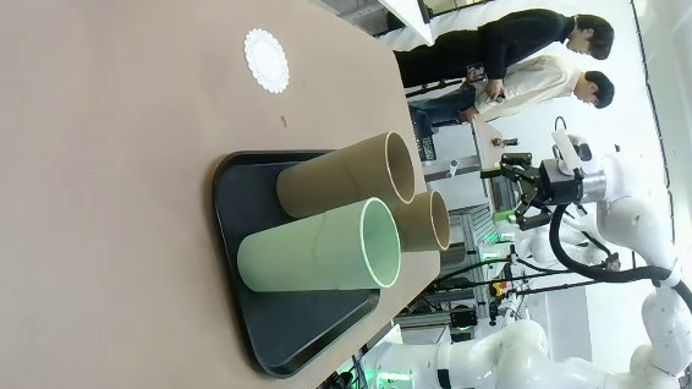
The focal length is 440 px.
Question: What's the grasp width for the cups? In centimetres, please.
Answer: 7

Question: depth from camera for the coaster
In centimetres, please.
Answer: 55

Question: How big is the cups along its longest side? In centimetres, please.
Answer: 17

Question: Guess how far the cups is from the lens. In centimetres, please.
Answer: 41

